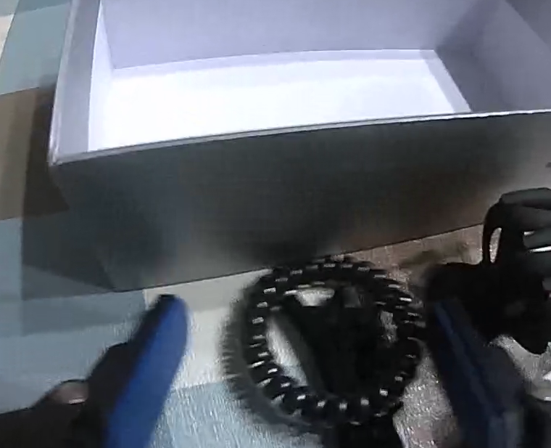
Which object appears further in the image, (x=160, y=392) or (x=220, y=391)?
(x=220, y=391)

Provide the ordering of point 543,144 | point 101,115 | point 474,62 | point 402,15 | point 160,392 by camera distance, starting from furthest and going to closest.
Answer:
point 474,62 > point 402,15 > point 101,115 > point 543,144 > point 160,392

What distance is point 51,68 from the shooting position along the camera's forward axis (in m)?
0.168

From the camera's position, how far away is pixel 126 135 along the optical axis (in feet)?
0.499

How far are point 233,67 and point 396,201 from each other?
0.094 meters

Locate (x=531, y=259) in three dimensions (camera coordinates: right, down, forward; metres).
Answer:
(0.065, 0.010, 0.102)

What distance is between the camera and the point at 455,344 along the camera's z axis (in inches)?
3.58

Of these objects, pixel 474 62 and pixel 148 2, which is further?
pixel 474 62

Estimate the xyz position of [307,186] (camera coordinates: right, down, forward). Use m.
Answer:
(0.007, -0.008, 0.101)

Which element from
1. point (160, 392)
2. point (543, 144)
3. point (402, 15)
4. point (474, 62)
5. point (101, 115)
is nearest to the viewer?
point (160, 392)

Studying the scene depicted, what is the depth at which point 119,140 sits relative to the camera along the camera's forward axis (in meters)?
0.151

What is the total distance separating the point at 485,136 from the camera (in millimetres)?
100

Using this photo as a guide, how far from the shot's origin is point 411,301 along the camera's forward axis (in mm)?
136

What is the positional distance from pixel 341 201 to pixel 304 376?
0.166 feet

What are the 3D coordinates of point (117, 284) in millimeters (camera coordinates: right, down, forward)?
(-46, 18, 124)

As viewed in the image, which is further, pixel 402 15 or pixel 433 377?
pixel 402 15

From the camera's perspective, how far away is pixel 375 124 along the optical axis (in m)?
0.086

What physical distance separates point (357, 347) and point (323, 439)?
28 millimetres

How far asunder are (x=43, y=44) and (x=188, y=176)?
0.477 ft

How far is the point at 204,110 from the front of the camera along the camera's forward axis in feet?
0.529

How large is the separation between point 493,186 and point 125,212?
0.348ft

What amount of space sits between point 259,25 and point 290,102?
0.113 feet

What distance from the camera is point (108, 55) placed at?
154 millimetres
